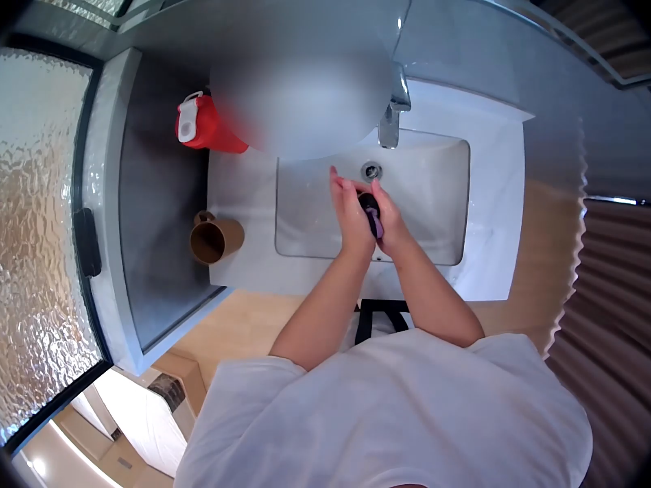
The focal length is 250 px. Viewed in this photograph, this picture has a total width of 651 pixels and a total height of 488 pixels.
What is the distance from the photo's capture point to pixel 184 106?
0.32 metres

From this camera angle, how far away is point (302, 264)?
0.59m

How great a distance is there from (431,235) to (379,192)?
0.30 metres

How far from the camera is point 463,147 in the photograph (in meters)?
0.49

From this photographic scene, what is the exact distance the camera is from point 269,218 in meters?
0.55

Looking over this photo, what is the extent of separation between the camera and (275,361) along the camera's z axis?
34.8 cm

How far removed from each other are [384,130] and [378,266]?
0.30 metres

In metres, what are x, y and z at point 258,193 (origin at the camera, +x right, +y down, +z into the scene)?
(-0.151, -0.113, 0.545)

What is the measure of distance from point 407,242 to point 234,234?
0.38m

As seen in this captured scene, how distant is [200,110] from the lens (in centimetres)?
33.1

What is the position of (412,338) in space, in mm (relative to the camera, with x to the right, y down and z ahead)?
(140, 151, 364)

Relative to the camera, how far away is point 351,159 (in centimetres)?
64.3

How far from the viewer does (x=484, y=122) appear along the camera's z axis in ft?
1.49

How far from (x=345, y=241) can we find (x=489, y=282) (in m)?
0.42

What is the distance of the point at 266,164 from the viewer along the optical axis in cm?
53.5

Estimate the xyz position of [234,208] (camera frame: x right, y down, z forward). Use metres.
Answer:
(-0.211, -0.082, 0.555)
